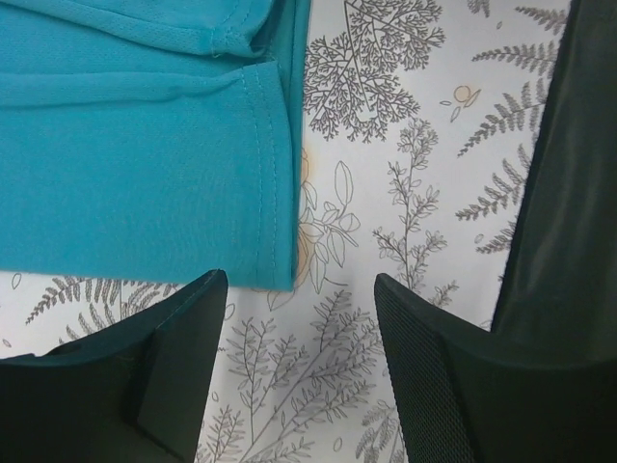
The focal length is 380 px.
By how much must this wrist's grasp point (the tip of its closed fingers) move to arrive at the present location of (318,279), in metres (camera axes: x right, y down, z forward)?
(0.010, 0.004, 0.035)

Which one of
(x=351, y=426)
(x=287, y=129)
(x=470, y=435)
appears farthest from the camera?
(x=351, y=426)

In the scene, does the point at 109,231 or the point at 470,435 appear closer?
the point at 470,435

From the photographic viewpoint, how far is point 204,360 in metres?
0.12

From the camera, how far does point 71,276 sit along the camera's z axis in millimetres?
187

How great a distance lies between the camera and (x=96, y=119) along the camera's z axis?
174 millimetres

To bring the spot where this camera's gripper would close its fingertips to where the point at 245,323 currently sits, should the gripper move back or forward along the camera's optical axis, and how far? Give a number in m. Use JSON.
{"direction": "forward", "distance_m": 0.039}

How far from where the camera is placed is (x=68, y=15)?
0.535 feet

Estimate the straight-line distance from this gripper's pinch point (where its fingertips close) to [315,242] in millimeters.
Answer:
37

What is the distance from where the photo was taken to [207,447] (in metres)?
0.20

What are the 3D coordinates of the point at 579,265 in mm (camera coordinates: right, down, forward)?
(135, 15, 180)

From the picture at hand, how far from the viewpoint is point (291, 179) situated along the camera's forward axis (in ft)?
0.57

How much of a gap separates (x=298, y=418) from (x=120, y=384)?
0.15m

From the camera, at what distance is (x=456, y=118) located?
17.4cm

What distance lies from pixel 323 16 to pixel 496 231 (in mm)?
128

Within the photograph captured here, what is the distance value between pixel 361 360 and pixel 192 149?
0.429 ft

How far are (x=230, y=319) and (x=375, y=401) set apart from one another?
0.277 feet

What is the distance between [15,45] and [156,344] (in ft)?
0.57

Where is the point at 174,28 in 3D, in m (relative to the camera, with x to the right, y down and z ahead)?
(-0.054, -0.089, 0.161)

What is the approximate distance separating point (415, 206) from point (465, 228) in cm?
2.6

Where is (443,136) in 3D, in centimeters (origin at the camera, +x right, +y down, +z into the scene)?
(6.6, -4.6, 17.5)

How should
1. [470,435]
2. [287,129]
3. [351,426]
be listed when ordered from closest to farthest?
[470,435]
[287,129]
[351,426]

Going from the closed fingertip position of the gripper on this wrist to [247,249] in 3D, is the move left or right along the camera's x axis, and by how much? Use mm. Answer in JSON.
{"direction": "left", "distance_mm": 24}

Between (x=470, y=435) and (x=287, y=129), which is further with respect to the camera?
(x=287, y=129)

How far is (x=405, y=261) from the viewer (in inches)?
7.18

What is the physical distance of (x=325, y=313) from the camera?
0.612ft
